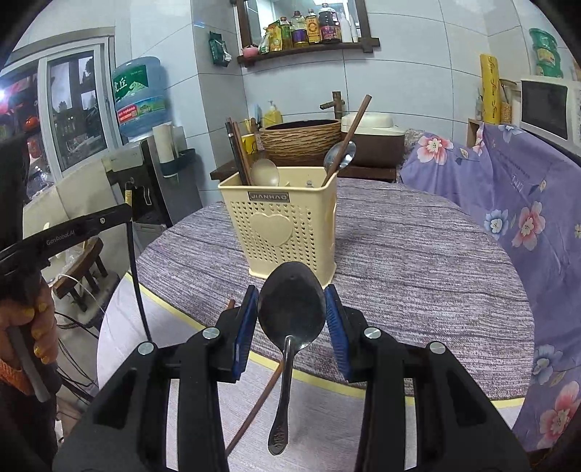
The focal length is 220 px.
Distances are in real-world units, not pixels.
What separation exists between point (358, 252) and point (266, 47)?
3.746 ft

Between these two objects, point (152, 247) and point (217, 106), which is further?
point (217, 106)

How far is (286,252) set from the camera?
11.55 inches

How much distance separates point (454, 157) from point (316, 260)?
676mm

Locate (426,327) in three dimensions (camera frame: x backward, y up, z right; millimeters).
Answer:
(-221, -115, 167)

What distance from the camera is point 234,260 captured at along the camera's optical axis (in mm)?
389

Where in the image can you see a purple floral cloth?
(527, 218)

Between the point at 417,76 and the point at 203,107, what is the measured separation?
3.503 feet

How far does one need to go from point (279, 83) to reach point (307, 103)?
0.667 feet

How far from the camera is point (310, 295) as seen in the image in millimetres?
110

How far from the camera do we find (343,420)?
15.5 cm

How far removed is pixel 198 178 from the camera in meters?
1.073

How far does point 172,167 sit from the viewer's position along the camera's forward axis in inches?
32.57

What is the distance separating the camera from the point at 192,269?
1.241 feet

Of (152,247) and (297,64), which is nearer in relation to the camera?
(152,247)

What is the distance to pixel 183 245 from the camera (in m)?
0.455

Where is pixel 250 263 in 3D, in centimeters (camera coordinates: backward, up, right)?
(-34.1, -4.5, -6.3)

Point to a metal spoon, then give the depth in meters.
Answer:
[291, 309], 0.107 meters

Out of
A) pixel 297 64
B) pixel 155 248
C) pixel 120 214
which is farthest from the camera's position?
pixel 297 64
